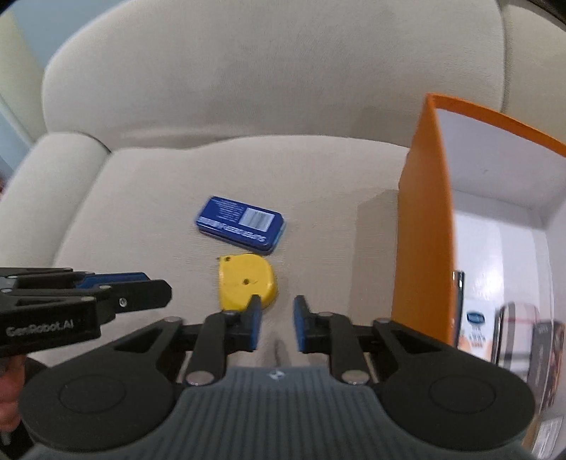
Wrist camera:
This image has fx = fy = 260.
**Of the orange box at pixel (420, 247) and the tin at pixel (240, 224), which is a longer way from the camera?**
The tin

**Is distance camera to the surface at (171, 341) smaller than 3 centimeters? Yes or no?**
No

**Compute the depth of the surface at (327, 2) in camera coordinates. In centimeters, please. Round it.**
22 centimeters

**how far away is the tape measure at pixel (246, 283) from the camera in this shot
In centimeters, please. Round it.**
22 centimeters

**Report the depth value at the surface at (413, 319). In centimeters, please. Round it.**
14 centimeters

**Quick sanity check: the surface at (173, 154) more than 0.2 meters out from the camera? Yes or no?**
Yes

